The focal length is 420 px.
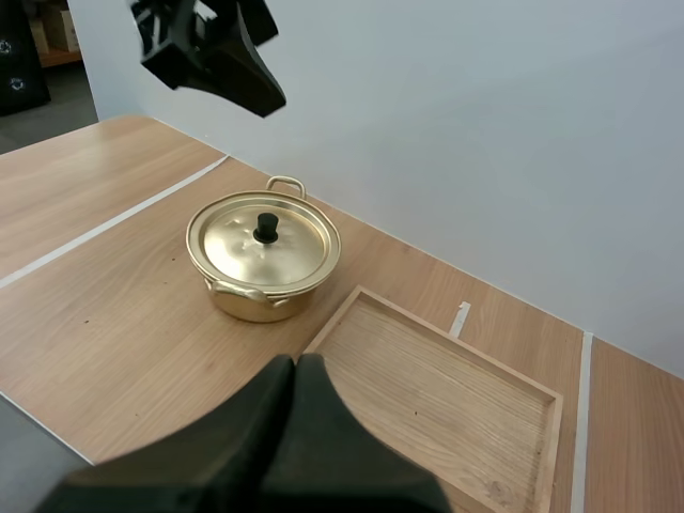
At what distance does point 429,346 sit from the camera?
48.0 cm

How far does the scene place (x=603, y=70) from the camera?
0.398 m

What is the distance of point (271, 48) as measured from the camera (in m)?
0.553

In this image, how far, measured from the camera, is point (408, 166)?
55.5 centimetres

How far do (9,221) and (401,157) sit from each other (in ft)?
1.630

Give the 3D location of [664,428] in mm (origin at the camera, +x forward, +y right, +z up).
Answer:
(472, 368, -193)

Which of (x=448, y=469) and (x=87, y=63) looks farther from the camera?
(x=87, y=63)

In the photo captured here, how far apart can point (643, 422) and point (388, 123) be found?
46.9 centimetres

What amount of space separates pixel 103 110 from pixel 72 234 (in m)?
0.412

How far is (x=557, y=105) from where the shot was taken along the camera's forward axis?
1.420 feet

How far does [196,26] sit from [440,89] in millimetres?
339

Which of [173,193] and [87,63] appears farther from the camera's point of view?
[87,63]

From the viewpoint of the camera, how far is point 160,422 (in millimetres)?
367

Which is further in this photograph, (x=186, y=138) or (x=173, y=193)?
(x=186, y=138)

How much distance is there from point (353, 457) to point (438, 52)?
1.597ft

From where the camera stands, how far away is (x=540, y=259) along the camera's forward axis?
1.766ft

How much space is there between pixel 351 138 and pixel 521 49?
0.770 feet

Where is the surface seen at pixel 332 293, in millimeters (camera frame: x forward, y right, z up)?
(523, -15, -41)

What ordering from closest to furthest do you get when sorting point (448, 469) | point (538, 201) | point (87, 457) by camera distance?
1. point (87, 457)
2. point (448, 469)
3. point (538, 201)

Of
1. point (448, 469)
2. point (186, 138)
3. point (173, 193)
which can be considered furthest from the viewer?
point (186, 138)

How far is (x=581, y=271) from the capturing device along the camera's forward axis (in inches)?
20.54

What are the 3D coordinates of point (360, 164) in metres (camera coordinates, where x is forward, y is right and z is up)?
(0.590, 0.023, 0.137)

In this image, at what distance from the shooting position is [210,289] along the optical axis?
420 millimetres
